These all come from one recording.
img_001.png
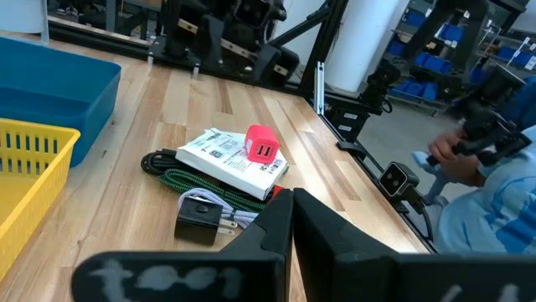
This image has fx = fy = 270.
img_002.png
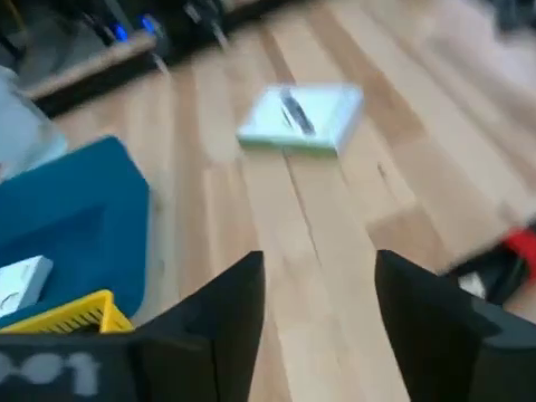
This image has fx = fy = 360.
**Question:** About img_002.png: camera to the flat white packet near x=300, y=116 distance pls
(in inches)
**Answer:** ~14.8in

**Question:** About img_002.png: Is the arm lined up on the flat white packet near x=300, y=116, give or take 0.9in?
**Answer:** Yes

